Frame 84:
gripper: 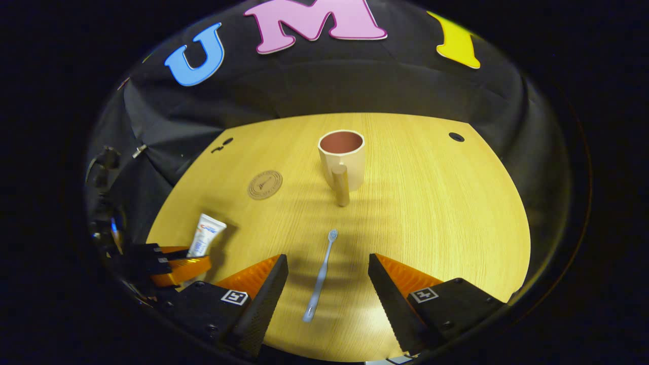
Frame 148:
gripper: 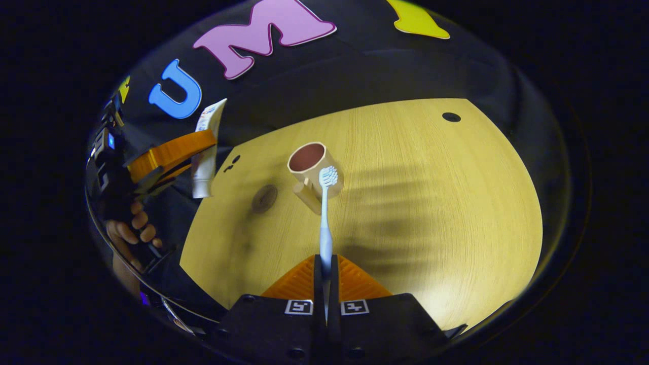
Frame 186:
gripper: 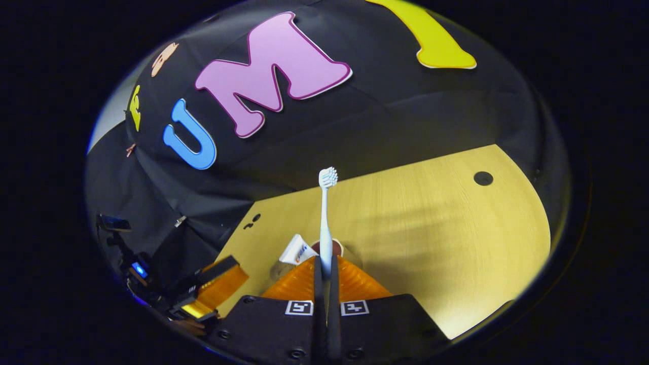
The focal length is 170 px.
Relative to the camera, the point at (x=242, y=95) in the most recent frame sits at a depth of 31cm.
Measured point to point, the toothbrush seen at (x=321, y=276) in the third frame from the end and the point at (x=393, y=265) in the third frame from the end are 13cm apart.
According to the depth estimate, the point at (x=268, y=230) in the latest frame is 58cm from the camera.
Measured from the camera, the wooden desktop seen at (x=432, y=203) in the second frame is 23cm away.
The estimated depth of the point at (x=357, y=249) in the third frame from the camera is 32cm.
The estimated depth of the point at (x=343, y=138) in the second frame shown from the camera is 43cm.
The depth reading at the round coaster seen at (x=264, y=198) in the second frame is 43cm.
